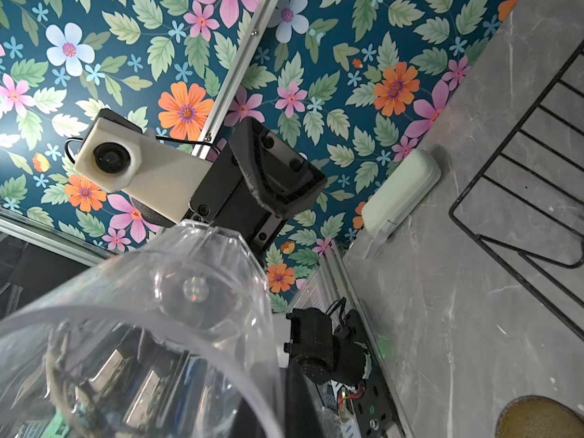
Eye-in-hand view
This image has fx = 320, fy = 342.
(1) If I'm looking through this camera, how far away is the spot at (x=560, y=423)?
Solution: 25.7 cm.
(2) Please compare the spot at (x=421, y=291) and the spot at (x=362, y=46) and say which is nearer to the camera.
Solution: The spot at (x=421, y=291).
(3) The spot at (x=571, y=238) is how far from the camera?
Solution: 36.7 cm.
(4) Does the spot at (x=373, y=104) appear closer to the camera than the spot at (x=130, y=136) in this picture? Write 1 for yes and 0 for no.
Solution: 0
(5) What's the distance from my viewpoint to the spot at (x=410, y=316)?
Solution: 52.2 cm.
